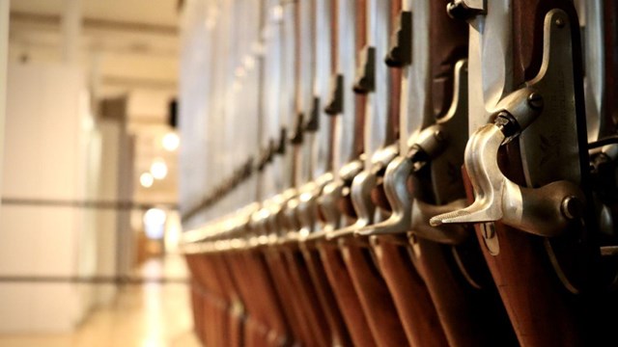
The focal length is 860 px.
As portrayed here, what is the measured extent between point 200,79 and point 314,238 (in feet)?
7.88

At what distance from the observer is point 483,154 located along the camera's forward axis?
0.54 meters

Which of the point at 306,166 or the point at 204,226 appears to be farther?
the point at 204,226

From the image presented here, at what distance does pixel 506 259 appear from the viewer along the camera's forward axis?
567 millimetres

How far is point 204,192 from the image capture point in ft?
10.3

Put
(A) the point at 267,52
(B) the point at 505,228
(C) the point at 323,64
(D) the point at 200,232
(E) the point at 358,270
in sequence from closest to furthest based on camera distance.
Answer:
1. (B) the point at 505,228
2. (E) the point at 358,270
3. (C) the point at 323,64
4. (A) the point at 267,52
5. (D) the point at 200,232

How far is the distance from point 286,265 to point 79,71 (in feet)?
11.1

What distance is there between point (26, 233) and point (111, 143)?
2.52 metres

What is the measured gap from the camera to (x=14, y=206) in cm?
387

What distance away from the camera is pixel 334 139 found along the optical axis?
1067 mm

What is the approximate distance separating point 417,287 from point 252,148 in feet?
3.72

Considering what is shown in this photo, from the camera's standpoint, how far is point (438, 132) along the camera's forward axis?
681 millimetres

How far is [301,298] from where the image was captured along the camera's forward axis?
1.27 meters

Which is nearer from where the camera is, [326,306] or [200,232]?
[326,306]

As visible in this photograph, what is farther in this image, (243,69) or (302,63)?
(243,69)

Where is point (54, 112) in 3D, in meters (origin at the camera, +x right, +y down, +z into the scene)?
(-1.26, -0.30, 4.25)

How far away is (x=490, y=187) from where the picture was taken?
537mm

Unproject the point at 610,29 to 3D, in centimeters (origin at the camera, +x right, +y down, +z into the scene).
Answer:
(25, -12, 71)

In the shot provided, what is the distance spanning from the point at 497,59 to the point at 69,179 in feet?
13.0

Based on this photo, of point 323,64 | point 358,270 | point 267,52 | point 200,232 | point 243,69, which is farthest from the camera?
point 200,232

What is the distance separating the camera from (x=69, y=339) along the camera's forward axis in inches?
144

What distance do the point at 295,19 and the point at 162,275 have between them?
7403mm

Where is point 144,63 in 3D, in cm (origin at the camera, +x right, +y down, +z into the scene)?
(-119, -80, 623)
